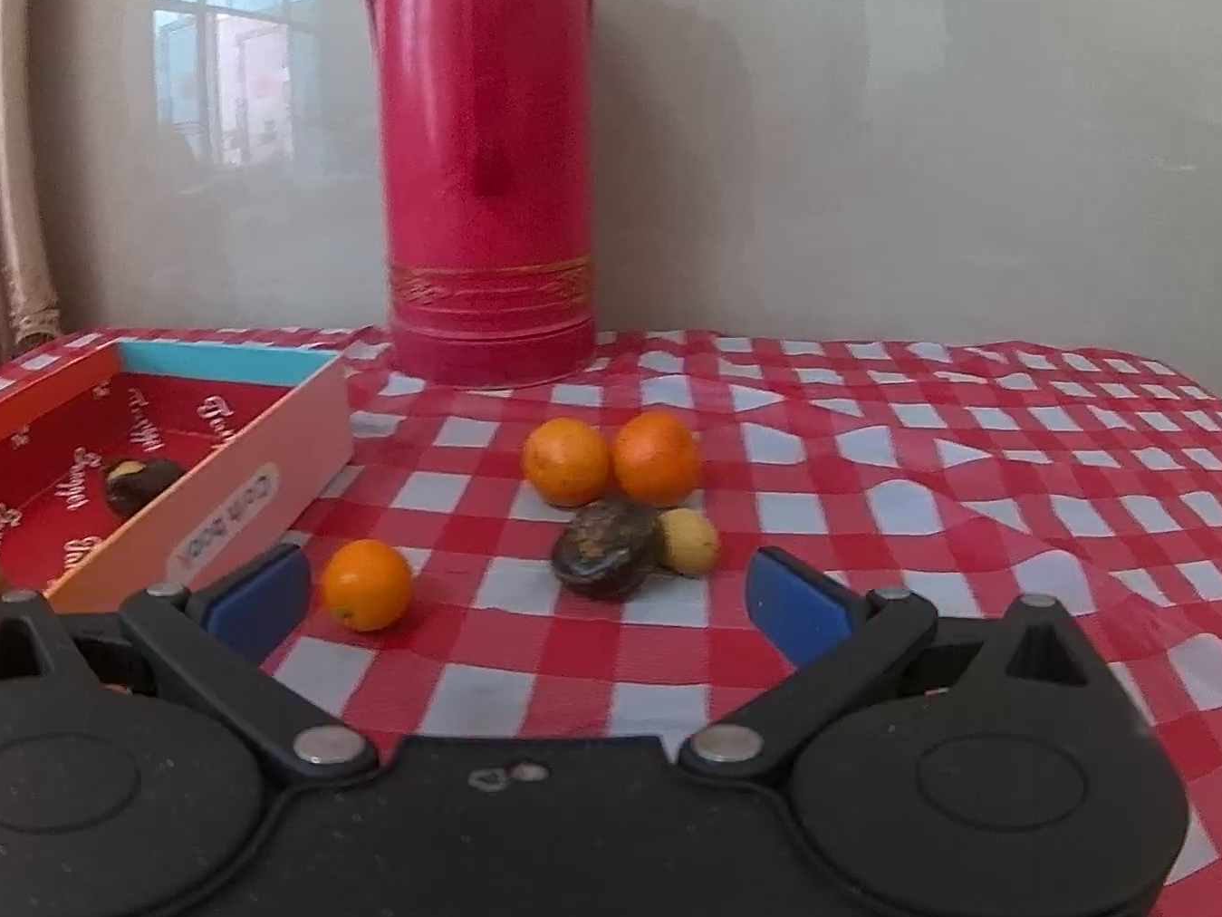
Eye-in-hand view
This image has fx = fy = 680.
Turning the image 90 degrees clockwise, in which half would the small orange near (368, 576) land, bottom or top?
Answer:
top
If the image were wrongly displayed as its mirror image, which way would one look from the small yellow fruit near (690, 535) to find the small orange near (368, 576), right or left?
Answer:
right
